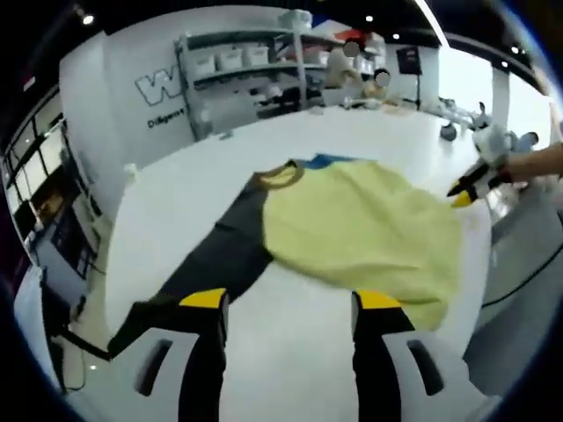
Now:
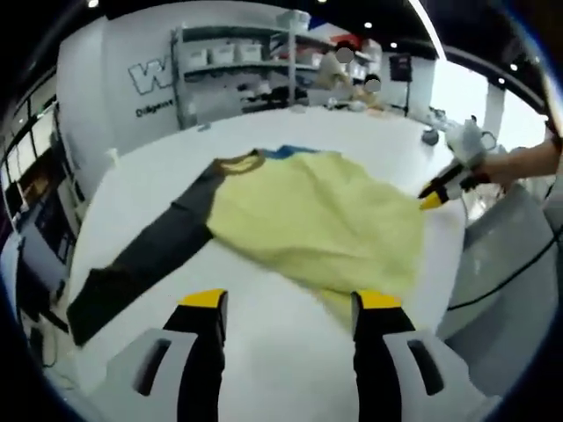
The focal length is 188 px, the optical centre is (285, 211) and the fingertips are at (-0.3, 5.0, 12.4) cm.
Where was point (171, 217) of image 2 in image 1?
[217, 239]
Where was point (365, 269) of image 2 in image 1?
[418, 279]
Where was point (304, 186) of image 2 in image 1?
[349, 198]
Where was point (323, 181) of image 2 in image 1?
[366, 191]
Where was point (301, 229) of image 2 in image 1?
[357, 243]
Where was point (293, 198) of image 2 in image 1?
[342, 211]
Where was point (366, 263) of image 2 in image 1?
[418, 272]
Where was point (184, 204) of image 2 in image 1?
[229, 224]
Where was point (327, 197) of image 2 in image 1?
[373, 208]
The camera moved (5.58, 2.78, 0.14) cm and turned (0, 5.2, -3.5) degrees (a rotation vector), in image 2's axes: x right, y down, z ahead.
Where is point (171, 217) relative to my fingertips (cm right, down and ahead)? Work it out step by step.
Match in image 1: (217, 239)
Lens distortion: too large to triangulate
Depth ≈ 28.5 cm
Right of the camera ≈ -20.1 cm
Down from the camera ≈ 1.1 cm
Offset = (right, down, depth) - fingertips = (-20.1, 1.1, 28.5) - (-0.3, 5.0, 12.4) = (-19.8, -3.9, 16.1) cm
Between the fingers? no
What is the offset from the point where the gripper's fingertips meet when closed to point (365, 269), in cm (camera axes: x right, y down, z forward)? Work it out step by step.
Match in image 1: (418, 279)
Lens distortion: too large to triangulate
Depth ≈ 20.8 cm
Right of the camera ≈ 9.8 cm
Down from the camera ≈ 7.1 cm
Offset = (right, down, depth) - fingertips = (9.8, 7.1, 20.8) - (-0.3, 5.0, 12.4) = (10.1, 2.1, 8.4) cm
Between the fingers? no
